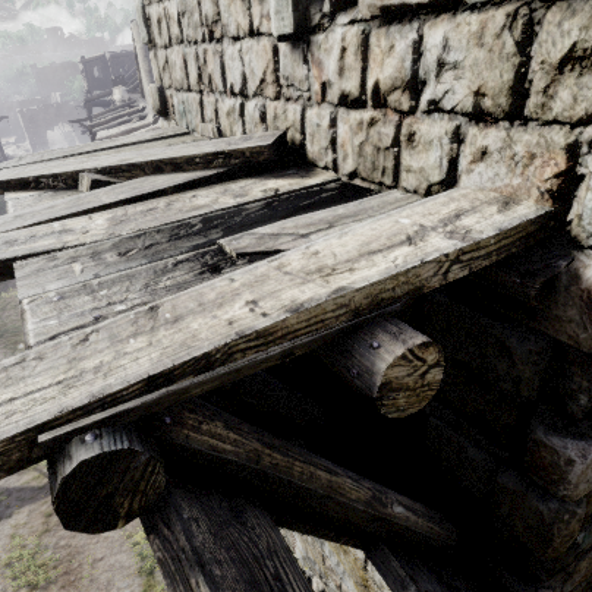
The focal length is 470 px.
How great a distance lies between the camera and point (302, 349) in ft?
4.97

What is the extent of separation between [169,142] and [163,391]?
441 cm

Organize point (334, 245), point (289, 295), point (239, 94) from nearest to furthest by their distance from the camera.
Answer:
point (289, 295)
point (334, 245)
point (239, 94)

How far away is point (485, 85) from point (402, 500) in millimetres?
2038

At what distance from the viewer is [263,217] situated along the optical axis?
8.65 ft

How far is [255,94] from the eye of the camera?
3892 millimetres

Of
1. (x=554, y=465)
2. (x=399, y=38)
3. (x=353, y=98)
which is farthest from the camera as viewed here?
(x=353, y=98)

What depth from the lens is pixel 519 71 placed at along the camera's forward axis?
76.9 inches

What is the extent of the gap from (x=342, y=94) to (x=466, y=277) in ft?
4.62

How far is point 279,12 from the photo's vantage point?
10.2 feet

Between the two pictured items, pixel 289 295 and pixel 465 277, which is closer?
pixel 289 295

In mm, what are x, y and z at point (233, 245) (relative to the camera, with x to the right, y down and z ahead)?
(-298, -231, 2232)

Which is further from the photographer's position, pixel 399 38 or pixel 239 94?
pixel 239 94

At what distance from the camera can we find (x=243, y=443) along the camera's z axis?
65.4 inches

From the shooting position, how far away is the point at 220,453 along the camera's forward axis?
1565 mm

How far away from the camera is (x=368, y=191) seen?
2909mm

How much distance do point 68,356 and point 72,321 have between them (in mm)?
304

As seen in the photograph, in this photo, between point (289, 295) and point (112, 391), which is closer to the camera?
point (112, 391)

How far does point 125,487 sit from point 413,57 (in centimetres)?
228

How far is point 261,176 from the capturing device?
333 centimetres

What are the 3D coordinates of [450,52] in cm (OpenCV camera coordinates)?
(68, -107, 220)

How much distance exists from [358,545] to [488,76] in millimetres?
2236

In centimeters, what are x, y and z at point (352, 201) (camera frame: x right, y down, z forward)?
(32, -53, 276)
